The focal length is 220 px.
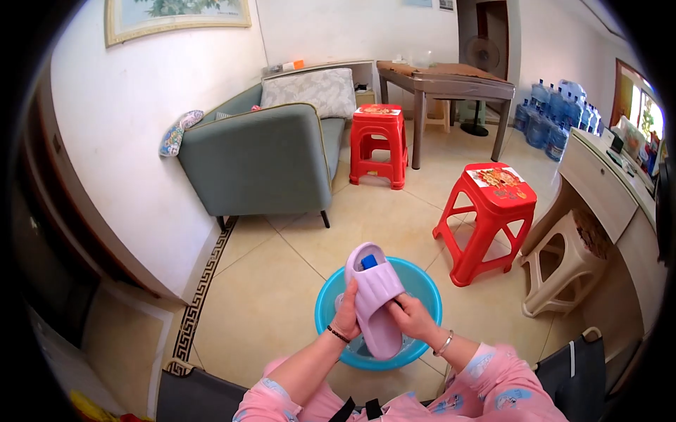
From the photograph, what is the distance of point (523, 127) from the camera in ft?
5.81

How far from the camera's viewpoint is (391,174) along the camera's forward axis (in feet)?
4.45

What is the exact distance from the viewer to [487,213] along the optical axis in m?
0.67

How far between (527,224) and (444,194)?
78.2 centimetres

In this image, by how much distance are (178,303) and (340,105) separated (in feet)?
5.82

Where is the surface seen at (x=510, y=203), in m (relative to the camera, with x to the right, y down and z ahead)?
(0.622, -0.035, 0.629)

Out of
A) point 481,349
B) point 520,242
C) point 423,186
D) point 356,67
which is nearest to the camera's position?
point 481,349

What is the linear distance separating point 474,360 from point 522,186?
759 millimetres

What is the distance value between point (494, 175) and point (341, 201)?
0.95 m

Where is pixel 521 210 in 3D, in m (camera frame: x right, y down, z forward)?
(0.704, -0.007, 0.643)

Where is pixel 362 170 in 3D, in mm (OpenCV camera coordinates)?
(132, -276, 1428)

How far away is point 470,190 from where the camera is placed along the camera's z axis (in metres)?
0.74

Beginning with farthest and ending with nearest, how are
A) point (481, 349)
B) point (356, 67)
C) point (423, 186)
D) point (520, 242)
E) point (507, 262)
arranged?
point (356, 67) → point (423, 186) → point (507, 262) → point (520, 242) → point (481, 349)

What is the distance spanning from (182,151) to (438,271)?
1403mm

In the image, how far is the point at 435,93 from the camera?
3.858ft

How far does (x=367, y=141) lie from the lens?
1672 mm

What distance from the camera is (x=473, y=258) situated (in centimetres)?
78.6

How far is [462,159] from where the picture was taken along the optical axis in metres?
1.85

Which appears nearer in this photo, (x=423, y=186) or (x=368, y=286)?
(x=368, y=286)

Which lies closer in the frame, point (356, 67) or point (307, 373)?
point (307, 373)

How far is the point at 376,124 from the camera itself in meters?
1.23

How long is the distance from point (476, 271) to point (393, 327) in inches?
26.47

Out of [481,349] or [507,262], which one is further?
[507,262]
